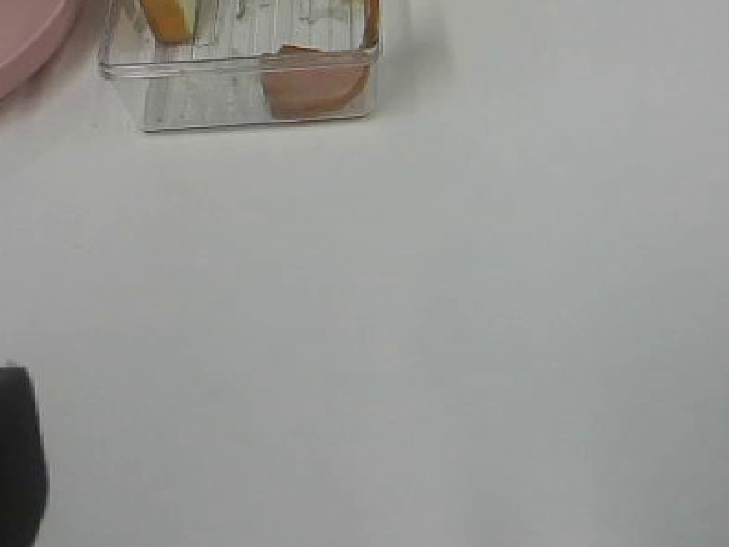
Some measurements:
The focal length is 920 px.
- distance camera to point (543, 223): 0.408m
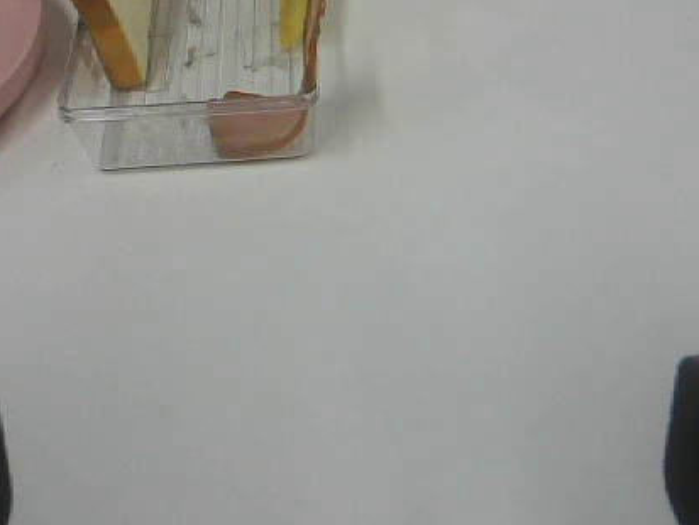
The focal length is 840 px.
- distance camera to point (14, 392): 0.375m
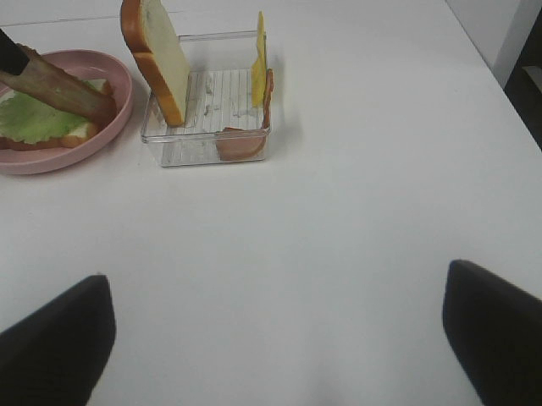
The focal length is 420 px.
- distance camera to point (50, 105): 0.460m
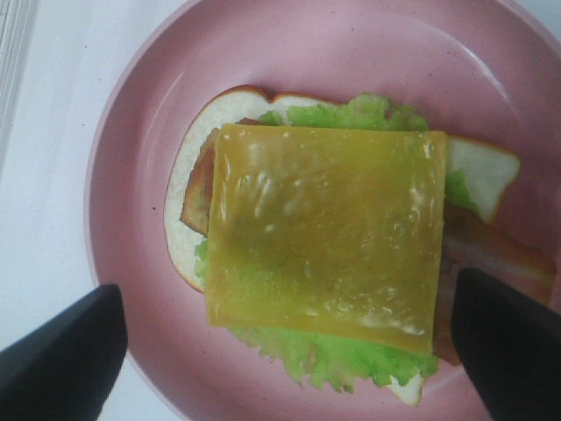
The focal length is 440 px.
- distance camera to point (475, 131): 0.180m
